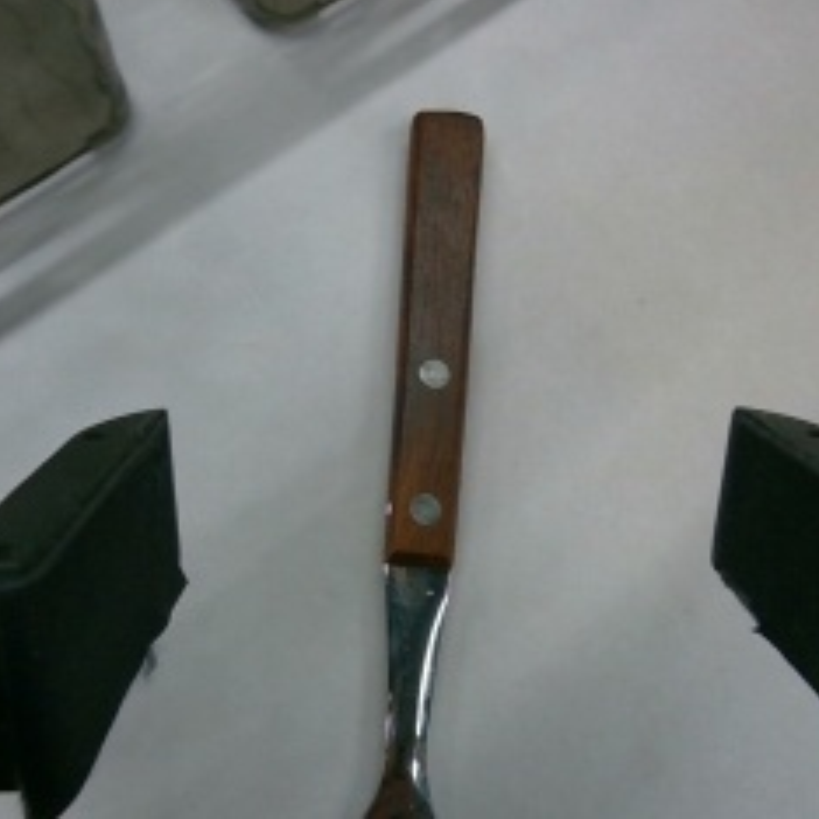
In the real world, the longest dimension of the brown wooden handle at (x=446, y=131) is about 10 centimetres.
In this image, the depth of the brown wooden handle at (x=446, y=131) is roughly 17 centimetres.
